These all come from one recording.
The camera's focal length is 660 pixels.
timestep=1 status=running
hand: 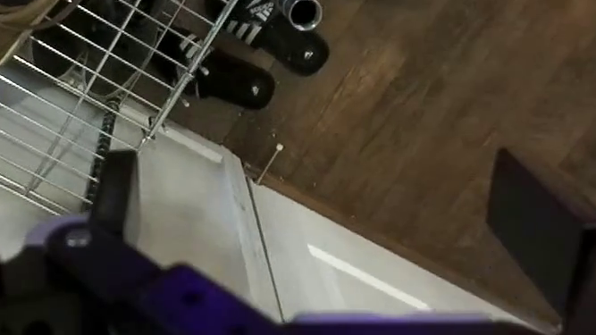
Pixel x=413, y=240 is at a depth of 1.7 meters.
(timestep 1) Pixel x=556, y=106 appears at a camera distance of 1.6 meters.
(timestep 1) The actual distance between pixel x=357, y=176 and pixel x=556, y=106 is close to 0.5 meters.
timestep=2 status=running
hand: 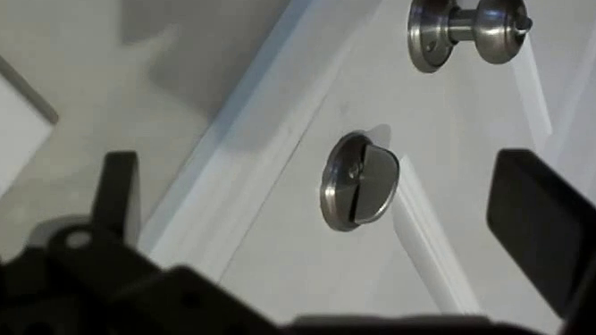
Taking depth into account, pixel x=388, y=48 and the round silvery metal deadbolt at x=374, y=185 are 0.1 meters apart.
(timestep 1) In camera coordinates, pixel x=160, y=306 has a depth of 0.1 meters.
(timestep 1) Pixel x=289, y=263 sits 1.2 meters from the camera.
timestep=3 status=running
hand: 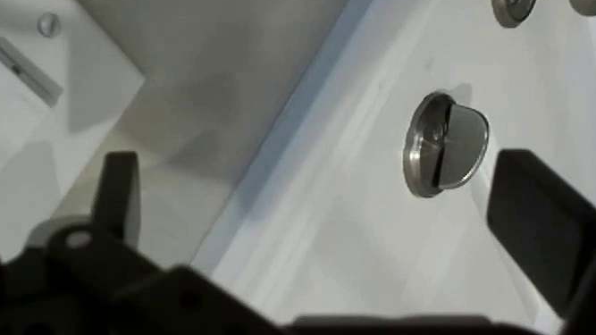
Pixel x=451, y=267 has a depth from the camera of 0.5 meters.
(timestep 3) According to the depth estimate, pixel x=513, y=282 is 0.6 meters from the camera.
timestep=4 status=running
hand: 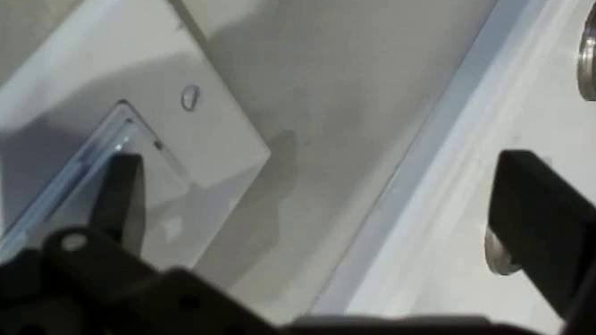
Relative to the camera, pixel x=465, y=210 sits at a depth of 0.3 meters.
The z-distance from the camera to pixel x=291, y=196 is 0.2 meters.
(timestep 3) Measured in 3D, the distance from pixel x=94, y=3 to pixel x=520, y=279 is 0.5 meters.
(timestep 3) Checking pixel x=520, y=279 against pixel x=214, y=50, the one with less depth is pixel x=214, y=50.
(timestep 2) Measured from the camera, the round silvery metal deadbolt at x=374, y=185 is 0.4 meters away.
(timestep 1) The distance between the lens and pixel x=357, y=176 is 1.6 meters.
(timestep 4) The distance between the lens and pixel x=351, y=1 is 0.2 meters.
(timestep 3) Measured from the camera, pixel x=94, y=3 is 0.2 meters away.
